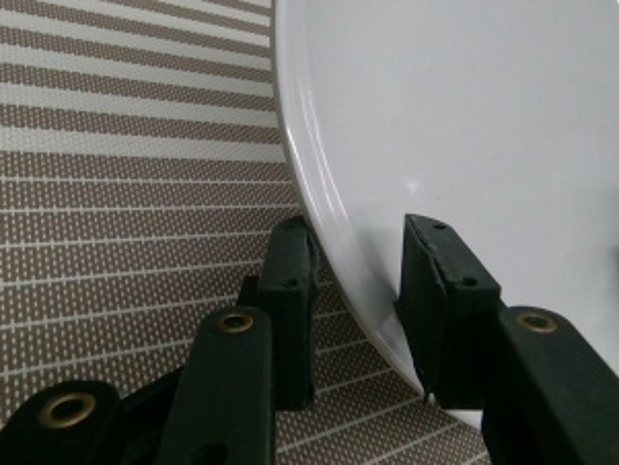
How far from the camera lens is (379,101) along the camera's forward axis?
0.392ft

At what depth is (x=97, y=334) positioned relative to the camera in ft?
0.420

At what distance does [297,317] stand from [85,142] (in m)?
0.128

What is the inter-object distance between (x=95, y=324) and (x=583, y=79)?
0.663 feet

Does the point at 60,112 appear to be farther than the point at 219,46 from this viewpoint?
No

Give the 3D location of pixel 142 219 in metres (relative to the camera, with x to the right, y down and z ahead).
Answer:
(-0.057, -0.005, 0.155)

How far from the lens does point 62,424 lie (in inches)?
2.14

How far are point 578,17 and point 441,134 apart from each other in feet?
0.341

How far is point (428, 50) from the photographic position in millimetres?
136

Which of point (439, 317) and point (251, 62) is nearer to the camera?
point (439, 317)

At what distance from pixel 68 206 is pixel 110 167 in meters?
0.022

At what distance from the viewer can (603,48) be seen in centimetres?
18.6

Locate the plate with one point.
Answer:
(504, 110)

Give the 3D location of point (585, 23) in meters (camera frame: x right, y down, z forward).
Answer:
(0.116, -0.088, 0.184)

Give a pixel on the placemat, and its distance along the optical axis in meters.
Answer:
(73, 171), 0.154 meters

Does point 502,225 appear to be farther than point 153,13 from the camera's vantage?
No

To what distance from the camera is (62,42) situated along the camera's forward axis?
18.7 centimetres

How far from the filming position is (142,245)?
0.491 feet

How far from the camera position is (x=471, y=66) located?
150mm
